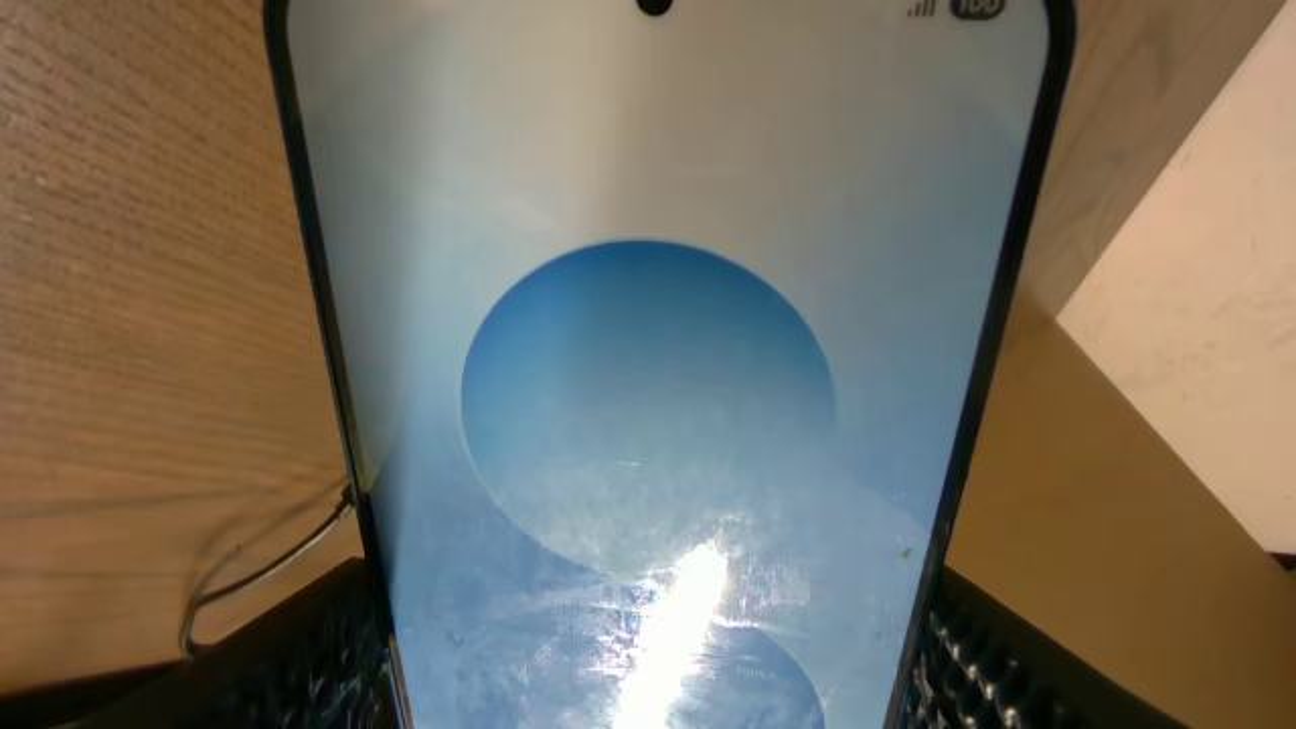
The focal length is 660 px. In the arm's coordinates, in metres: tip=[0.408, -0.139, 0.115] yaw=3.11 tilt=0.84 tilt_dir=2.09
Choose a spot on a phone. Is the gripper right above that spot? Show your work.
Phone: pixel (669, 209)
Where the gripper would land: (646, 598)
Error right in the image ≈ 0.019 m
Error up in the image ≈ 0.045 m
Image right, in the arm's axes = (cos(yaw), sin(yaw)) = (cos(3.11), sin(3.11)) = (-1.000, 0.032)
Image up, in the arm's axes = (-sin(yaw), cos(yaw)) = (-0.032, -1.000)
Move = error right × image right + error up × image up = 0.019 × (-1.000, 0.032) + 0.045 × (-0.032, -1.000) = (-0.020, -0.044) m
Target = tip + move = (0.408, -0.139) + (-0.020, -0.044) = (0.388, -0.183) m
Length of the move = √((-0.020)² + (-0.044)²) = 0.048 m
Lined up (within 0.02 m)? 0.048 ≥ 0.02, so no
